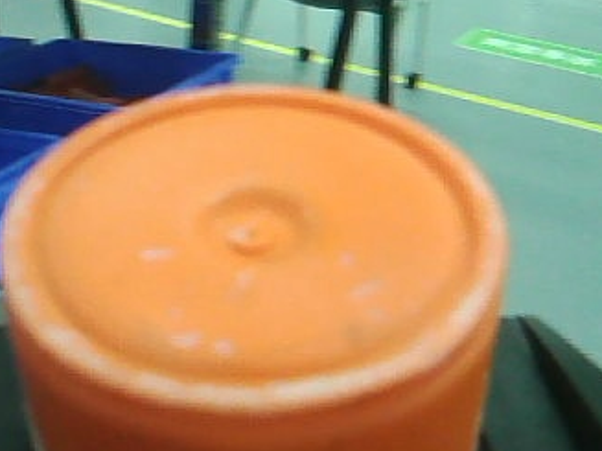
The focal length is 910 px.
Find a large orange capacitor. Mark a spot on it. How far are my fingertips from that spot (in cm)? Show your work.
Where the fingertips would meet: at (250, 354), depth ≈ 12.0 cm
Large orange capacitor: at (254, 346), depth ≈ 7.3 cm
Forward = object depth - fingertip depth = 7.3 - 12.0 = -4.7 cm
Right of the fingertips ≈ 0.0 cm
Down from the fingertips ≈ -1.2 cm
Straight-line distance = √(forward² + right² + down²) = √((-4.7)² + 0.0² + (-1.2)²) = 4.9 cm
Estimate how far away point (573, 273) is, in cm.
290.7
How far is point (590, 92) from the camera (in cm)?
437.2
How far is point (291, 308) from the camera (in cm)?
7.6
